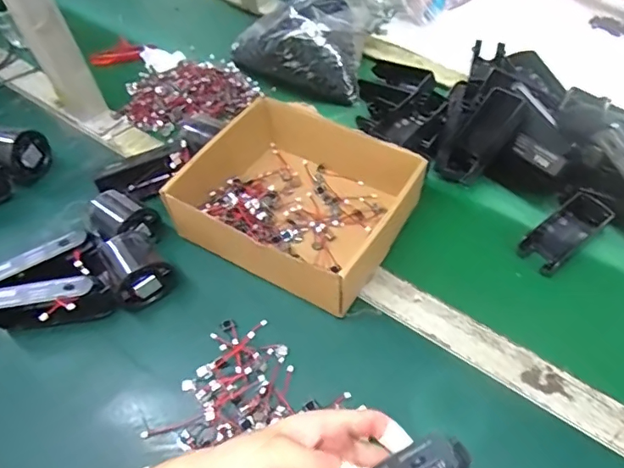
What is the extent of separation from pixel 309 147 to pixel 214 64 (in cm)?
21.6

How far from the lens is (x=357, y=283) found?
1.591 ft

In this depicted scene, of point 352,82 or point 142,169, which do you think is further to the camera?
point 352,82

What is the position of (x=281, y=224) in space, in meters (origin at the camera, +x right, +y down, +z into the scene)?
(-0.033, -0.011, 0.544)

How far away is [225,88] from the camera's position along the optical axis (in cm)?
67.4

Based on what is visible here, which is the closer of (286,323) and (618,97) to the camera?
(286,323)

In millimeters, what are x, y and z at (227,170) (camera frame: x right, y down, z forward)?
(-99, -74, 594)

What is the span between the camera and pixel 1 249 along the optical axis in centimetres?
56.5

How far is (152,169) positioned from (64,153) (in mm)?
143

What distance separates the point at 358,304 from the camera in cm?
48.5

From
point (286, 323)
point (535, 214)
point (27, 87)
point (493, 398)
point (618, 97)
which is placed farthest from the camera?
point (27, 87)

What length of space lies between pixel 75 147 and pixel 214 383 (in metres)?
0.366

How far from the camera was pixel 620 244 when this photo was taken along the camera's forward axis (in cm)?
52.4

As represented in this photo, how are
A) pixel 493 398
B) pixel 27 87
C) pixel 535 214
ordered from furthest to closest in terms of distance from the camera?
pixel 27 87 → pixel 535 214 → pixel 493 398

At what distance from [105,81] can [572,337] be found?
744 millimetres

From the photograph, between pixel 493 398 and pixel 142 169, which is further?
pixel 142 169

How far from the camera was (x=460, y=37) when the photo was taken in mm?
780

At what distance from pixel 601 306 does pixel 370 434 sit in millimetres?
357

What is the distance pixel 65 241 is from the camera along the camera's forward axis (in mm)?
501

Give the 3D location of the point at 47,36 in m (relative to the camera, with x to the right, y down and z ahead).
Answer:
(-0.282, -0.212, 0.554)

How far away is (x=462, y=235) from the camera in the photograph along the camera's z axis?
59.4 centimetres

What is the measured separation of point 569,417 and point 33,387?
0.510 metres

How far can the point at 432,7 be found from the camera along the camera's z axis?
2.352 feet
